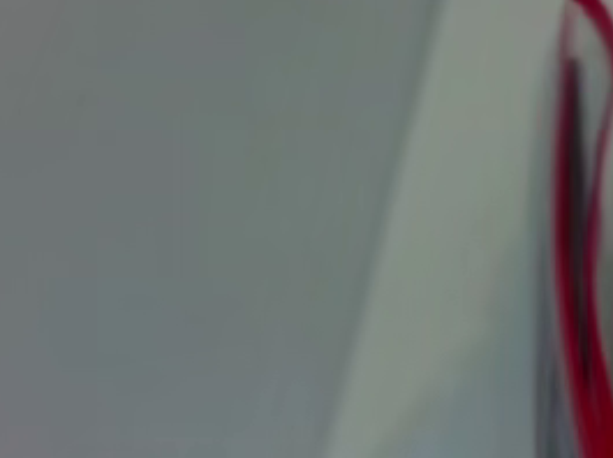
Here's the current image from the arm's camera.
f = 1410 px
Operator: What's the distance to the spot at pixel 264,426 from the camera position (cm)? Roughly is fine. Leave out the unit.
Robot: 58
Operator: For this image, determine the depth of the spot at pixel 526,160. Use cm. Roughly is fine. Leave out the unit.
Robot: 57
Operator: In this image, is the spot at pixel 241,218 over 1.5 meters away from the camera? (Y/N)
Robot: N
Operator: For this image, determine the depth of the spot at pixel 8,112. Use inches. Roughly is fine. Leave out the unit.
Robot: 21
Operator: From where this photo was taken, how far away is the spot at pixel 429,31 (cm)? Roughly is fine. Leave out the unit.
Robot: 72
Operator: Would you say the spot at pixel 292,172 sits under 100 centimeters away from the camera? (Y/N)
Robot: Y
